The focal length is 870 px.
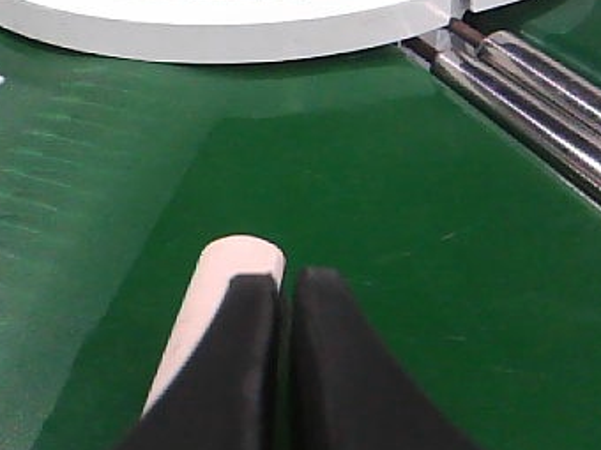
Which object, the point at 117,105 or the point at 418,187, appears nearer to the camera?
the point at 418,187

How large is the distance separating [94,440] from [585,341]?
22.2 centimetres

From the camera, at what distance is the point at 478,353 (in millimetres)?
410

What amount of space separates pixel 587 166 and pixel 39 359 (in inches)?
12.71

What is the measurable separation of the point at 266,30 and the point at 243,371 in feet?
1.693

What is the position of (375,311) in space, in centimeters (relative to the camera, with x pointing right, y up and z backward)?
(3.6, -4.1, -43.2)

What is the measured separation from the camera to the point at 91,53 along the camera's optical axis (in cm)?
62.1

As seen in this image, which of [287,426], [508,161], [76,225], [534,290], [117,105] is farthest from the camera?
[117,105]

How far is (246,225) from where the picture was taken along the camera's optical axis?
481 millimetres

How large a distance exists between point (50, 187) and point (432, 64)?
285 mm

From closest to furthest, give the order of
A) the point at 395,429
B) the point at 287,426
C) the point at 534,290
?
the point at 395,429 → the point at 287,426 → the point at 534,290

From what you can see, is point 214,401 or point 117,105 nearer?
point 214,401

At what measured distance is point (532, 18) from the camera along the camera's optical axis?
0.666 meters

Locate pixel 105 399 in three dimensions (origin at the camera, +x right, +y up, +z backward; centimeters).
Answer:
(-8.5, -7.6, -39.4)

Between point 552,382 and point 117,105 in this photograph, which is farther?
point 117,105

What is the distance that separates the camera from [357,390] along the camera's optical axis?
91 mm

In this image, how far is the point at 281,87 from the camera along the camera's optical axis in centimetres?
58.6

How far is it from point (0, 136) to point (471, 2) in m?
0.348

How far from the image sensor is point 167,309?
43.5 centimetres

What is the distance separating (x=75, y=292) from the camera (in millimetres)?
445

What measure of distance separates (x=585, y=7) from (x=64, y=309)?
46.8cm

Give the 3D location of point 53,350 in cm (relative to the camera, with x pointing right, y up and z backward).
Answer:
(-11.5, -5.8, -41.7)

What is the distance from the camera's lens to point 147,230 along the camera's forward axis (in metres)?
0.480
